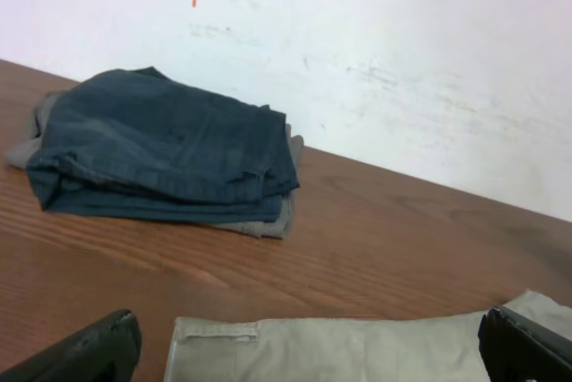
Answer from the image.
- What's the camera depth reading for the dark blue garment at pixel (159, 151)?
- 38.2 cm
- Does the cloth at pixel (268, 359) lie closer than 13 cm to the tips of the claw?
- no
- Tell me the sideways distance I'd have to cover to line up with the dark blue garment.
- left by 16.1 cm
